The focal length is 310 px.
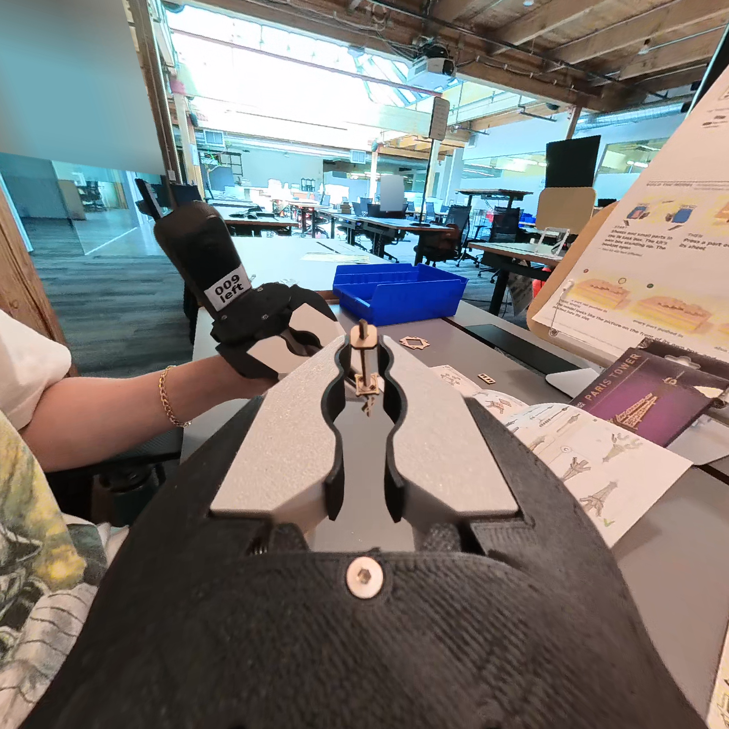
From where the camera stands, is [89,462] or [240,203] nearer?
[89,462]

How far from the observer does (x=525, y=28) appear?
4.334 meters

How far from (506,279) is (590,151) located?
1.004 m

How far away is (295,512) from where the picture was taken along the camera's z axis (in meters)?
0.066

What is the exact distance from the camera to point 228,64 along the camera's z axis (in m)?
4.805

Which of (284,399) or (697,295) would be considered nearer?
(284,399)

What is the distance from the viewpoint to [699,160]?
0.403 meters

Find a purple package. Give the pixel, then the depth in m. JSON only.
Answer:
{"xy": [650, 398], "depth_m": 0.333}

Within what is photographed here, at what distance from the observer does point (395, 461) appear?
0.242 feet

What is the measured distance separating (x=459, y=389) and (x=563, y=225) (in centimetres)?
186.7

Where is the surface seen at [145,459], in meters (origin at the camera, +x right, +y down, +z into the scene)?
(-0.267, 0.116, 0.373)

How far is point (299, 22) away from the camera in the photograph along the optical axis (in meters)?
3.949

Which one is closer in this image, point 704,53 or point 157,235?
point 157,235

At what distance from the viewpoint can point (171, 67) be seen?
4590mm

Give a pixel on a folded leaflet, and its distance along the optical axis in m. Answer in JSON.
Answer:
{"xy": [572, 453], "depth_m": 0.324}

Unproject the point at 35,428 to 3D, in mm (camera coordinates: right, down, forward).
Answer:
(-312, 60, 290)

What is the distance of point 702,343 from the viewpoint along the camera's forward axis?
348 mm

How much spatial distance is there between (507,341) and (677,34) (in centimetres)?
736.5

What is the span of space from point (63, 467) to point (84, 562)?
5.79 inches
